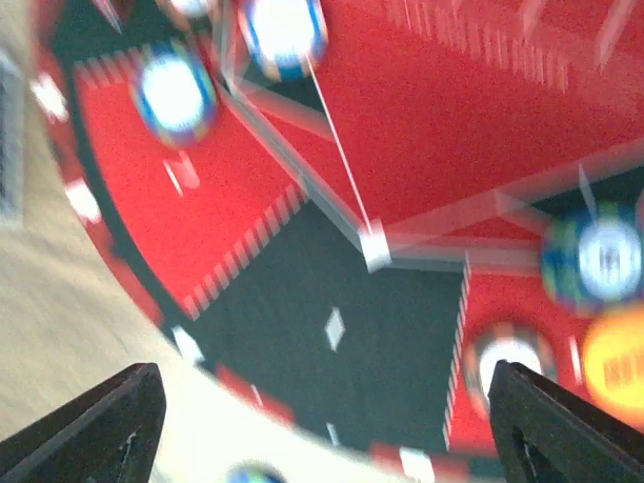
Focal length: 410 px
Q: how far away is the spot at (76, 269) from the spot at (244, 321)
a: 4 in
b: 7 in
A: a
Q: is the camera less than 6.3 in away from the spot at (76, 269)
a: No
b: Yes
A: a
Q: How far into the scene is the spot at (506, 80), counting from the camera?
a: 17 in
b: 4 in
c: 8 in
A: c
